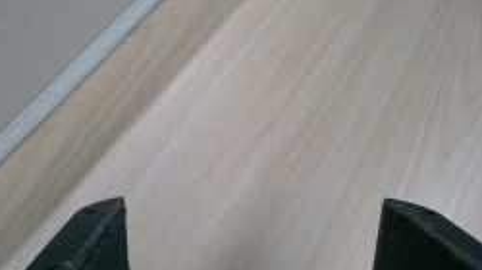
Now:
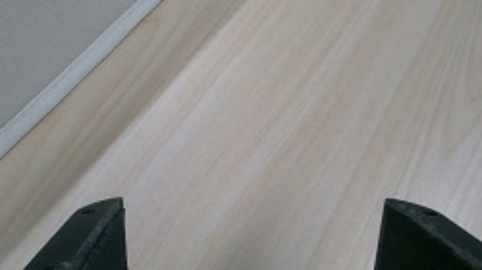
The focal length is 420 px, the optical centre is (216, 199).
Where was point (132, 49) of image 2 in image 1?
[125, 56]
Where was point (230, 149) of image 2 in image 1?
[225, 155]
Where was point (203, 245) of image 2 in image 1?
[199, 254]
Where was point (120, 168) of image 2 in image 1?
[114, 177]
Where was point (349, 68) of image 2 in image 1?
[344, 71]
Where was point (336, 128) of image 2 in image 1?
[332, 132]
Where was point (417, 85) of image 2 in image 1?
[412, 88]
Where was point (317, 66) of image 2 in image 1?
[311, 70]
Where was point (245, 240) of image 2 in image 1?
[242, 247]
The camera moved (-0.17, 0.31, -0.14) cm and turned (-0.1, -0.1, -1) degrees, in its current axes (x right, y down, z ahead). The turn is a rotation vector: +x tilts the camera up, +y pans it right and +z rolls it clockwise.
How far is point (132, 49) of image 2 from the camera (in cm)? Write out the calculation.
In image 1: (125, 56)
Lens distortion: small
Without the rotation = (125, 56) rotated by (0.1, 0.1, 1) degrees = (128, 54)
Shift in y = 54 - 49 = 5 px, too small to triangulate
Estimated depth ≈ 21.8 cm
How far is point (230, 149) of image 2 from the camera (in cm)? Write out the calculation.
In image 1: (225, 155)
Lens distortion: small
Without the rotation = (225, 155) rotated by (0.1, 0.1, 1) degrees = (227, 154)
Shift in y = 154 - 149 = 5 px, too small to triangulate
Estimated depth ≈ 19.9 cm
